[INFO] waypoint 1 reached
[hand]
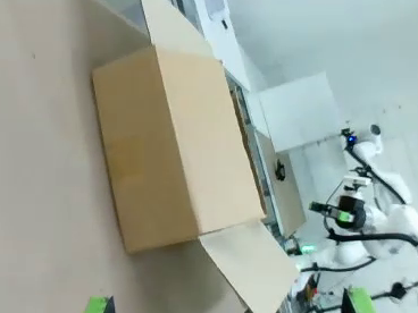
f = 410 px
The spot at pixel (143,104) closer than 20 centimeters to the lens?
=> No
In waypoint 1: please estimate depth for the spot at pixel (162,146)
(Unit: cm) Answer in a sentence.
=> Along the camera's viewing axis, the spot at pixel (162,146) is 54.9 centimeters out.
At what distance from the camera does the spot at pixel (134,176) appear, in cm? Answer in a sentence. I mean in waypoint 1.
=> As far as I can tell, the spot at pixel (134,176) is 55.9 centimeters from the camera.
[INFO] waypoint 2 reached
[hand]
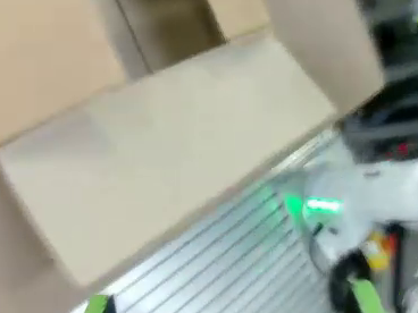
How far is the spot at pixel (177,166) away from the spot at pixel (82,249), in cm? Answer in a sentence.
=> Going straight from the spot at pixel (177,166) to the spot at pixel (82,249) covers 11.8 centimeters.
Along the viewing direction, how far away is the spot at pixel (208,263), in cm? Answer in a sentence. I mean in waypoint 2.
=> Measured from the camera, the spot at pixel (208,263) is 74.8 centimeters away.
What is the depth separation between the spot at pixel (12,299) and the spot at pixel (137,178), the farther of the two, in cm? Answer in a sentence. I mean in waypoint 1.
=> The additional distance from the camera to the spot at pixel (137,178), beyond the spot at pixel (12,299), is 20.1 centimeters.
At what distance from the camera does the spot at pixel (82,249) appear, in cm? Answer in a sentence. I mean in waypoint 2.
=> The spot at pixel (82,249) lies at roughly 31.7 centimeters from the camera.
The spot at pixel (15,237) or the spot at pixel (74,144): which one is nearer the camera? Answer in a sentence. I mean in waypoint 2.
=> Of the spot at pixel (74,144) and the spot at pixel (15,237), the one nearer the lens is the spot at pixel (74,144).
